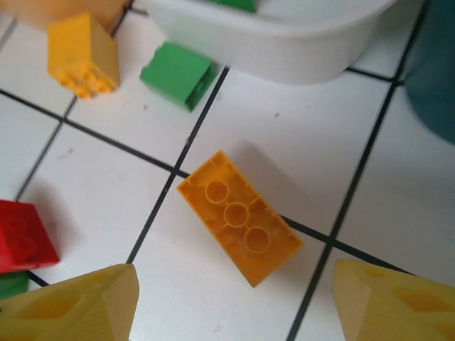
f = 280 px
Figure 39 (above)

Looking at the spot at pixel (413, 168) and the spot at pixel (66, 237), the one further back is the spot at pixel (66, 237).
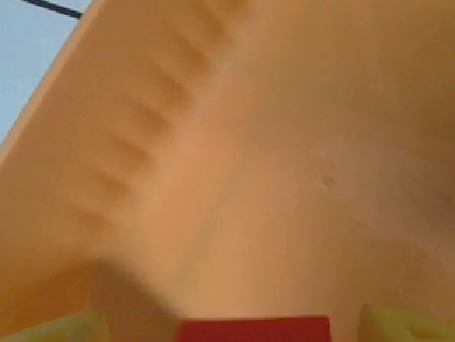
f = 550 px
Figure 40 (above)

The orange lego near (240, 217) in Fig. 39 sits 14.2cm from the camera.
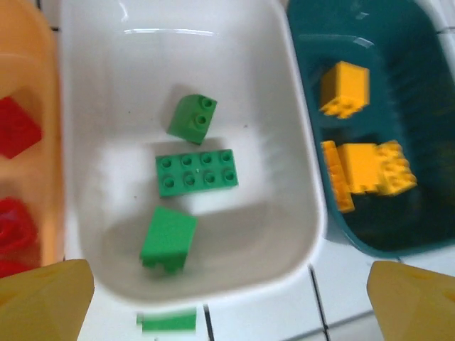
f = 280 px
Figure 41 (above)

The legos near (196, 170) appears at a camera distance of 22.3cm.
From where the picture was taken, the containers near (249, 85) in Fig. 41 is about 27.2cm away.
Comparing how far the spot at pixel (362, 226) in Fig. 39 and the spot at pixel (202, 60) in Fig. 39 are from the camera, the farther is the spot at pixel (202, 60) in Fig. 39.
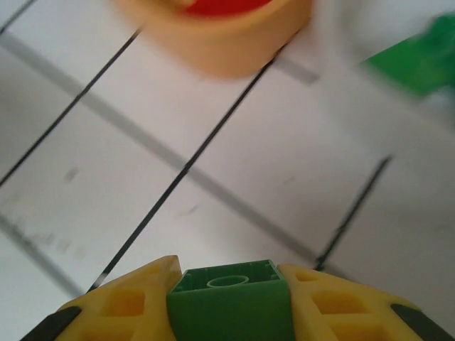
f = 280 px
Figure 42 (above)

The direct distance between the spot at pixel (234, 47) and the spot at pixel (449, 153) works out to 14.4cm.
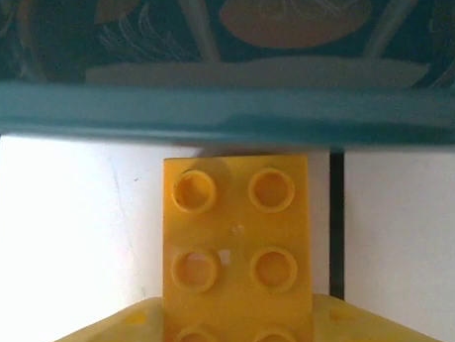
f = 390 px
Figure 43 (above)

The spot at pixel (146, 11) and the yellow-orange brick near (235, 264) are 7.7cm apart.
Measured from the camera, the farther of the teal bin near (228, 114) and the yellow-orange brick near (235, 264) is the yellow-orange brick.
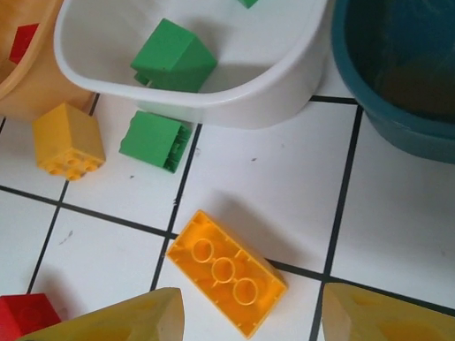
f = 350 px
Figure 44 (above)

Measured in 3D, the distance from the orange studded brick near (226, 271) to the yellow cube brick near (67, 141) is 13.7cm.
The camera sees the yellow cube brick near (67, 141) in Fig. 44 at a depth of 23.4cm.
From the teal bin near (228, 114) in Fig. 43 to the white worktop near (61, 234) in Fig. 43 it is 8.6cm.
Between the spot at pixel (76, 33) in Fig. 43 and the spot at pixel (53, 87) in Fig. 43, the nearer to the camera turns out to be the spot at pixel (53, 87) in Fig. 43.
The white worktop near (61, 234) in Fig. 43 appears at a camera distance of 11.0cm.
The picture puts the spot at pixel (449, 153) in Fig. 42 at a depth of 17.0cm.
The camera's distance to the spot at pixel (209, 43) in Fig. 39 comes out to 15.6cm.
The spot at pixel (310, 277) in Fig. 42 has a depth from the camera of 7.6cm.
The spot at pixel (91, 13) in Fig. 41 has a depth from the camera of 20.6cm.
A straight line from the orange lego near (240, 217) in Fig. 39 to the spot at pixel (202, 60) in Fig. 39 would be 10.1cm long.
